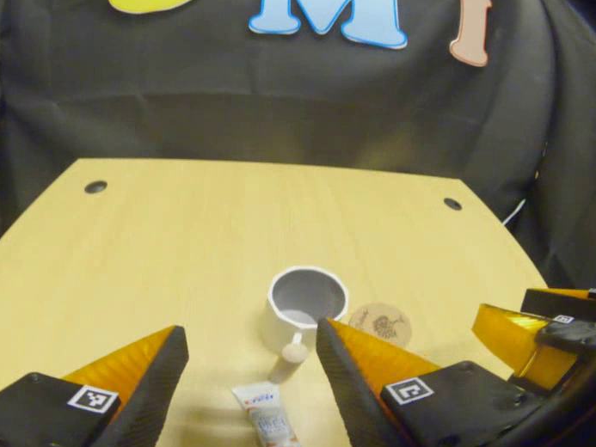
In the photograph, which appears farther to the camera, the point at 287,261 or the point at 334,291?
the point at 287,261

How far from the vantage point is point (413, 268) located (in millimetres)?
422

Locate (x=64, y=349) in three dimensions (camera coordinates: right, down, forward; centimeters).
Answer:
(-26.1, 18.5, 20.2)

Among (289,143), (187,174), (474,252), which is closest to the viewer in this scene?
(474,252)

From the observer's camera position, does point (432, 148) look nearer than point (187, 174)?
No

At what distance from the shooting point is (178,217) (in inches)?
17.45

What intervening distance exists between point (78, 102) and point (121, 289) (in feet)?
2.191

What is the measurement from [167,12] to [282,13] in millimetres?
291

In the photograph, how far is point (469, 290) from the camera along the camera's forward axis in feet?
1.270

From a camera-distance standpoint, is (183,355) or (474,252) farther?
(474,252)

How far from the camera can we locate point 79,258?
1.043ft

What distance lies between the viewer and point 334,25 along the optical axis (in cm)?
49.4

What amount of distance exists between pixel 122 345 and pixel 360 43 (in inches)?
32.18

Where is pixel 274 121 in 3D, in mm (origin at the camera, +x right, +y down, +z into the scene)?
(-52, -294, 650)

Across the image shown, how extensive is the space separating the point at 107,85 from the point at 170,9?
0.296 meters

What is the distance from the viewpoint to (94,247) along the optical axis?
0.344m

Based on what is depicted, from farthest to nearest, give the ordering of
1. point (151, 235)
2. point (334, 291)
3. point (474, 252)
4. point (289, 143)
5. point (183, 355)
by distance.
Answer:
point (289, 143)
point (474, 252)
point (151, 235)
point (334, 291)
point (183, 355)

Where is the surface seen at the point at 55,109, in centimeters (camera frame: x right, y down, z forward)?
(-72.0, -38.7, 50.9)

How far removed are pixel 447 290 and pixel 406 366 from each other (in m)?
0.358

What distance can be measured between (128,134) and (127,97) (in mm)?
124

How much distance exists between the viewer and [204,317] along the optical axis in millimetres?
302

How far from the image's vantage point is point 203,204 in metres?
0.487

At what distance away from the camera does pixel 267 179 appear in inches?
23.87
